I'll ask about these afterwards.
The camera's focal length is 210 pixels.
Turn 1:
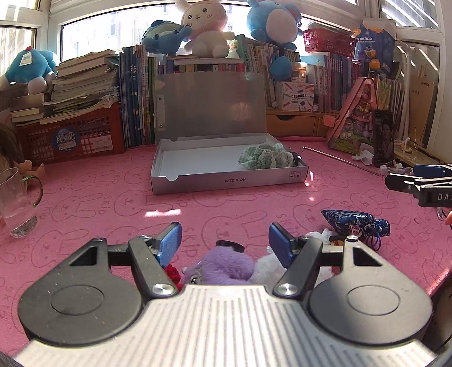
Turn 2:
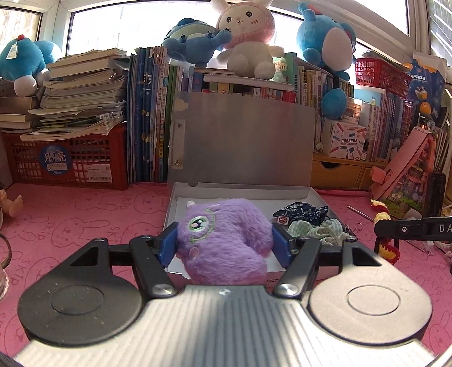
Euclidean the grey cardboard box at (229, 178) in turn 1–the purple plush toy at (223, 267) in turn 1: 20.3 centimetres
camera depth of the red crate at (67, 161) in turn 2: 37.8 centimetres
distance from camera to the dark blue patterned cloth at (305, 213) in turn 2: 34.4 centimetres
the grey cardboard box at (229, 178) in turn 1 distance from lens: 37.0 centimetres
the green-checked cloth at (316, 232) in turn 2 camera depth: 26.0 centimetres
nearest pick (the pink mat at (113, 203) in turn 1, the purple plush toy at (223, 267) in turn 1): the purple plush toy
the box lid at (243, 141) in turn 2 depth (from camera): 43.8 centimetres
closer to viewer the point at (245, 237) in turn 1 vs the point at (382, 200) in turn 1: the point at (245, 237) in turn 1
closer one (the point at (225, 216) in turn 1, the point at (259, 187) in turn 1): the point at (225, 216) in turn 1
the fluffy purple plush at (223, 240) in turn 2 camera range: 12.1 centimetres
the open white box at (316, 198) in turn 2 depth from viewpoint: 42.2 centimetres
